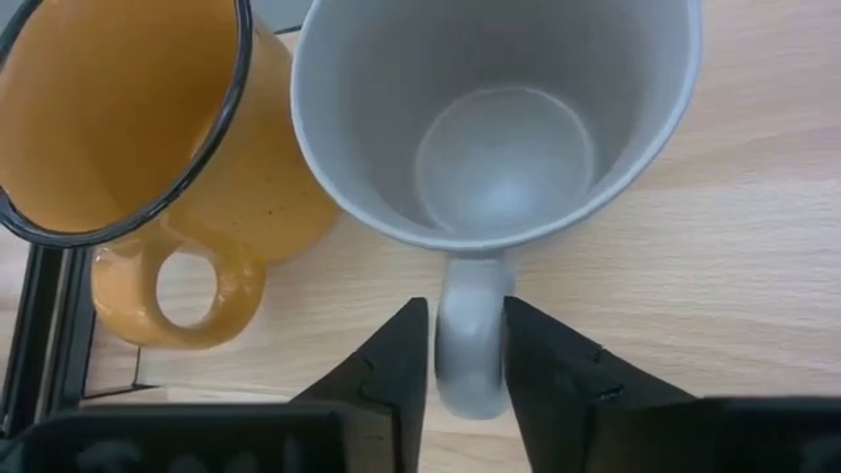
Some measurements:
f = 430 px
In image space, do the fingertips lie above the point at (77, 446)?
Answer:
Yes
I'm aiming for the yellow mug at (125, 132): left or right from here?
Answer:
Left
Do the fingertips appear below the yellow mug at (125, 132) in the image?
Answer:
Yes
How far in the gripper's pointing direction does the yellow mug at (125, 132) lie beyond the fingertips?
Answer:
~0.09 m
